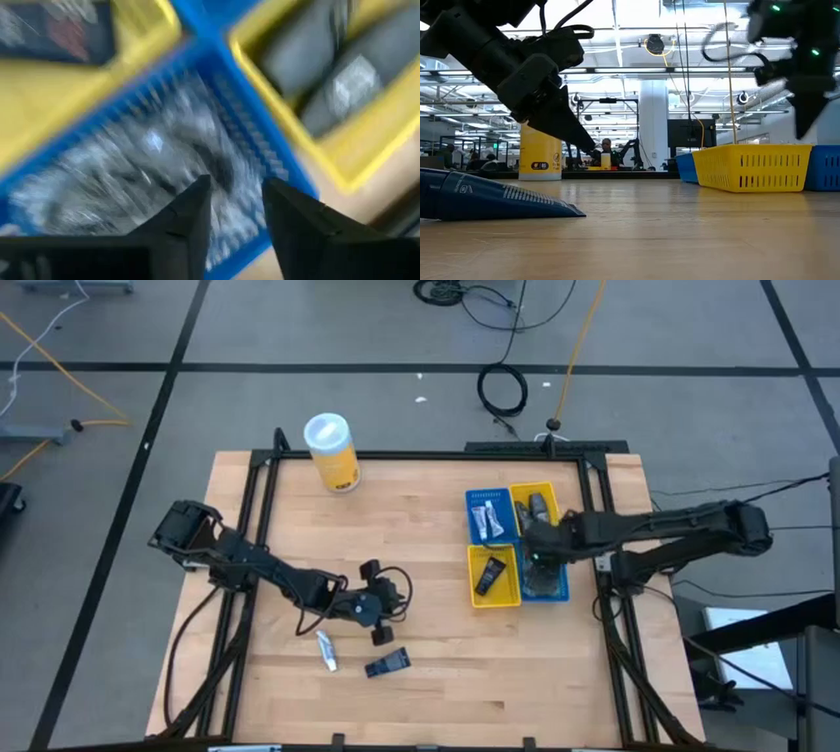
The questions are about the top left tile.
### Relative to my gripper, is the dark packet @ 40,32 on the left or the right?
left

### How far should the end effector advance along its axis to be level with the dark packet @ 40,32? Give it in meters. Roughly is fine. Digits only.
0.07

